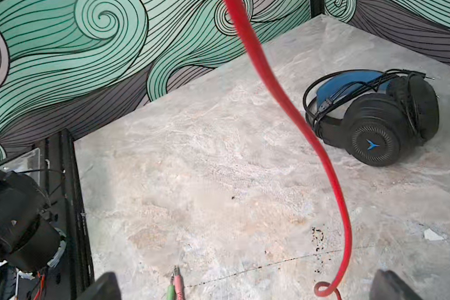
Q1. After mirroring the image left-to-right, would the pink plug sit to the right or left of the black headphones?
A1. Right.

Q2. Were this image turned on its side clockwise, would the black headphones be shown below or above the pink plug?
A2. Below.

